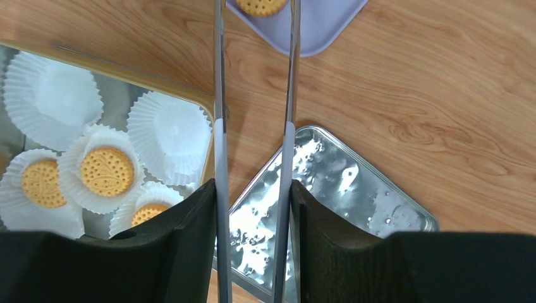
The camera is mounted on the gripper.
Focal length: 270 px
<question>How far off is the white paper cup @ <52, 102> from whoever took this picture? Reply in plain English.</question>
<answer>It's roughly 0.246 metres from the lens.</answer>
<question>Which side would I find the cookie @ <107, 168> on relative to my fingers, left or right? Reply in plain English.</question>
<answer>Should be left.</answer>
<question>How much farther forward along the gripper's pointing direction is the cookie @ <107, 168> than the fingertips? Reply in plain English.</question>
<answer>About 0.068 metres along the axis.</answer>
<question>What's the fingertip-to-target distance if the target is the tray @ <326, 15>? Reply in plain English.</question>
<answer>The fingertips are 0.166 metres from the tray @ <326, 15>.</answer>
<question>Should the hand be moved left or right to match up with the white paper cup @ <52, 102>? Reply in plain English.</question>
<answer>The answer is left.</answer>
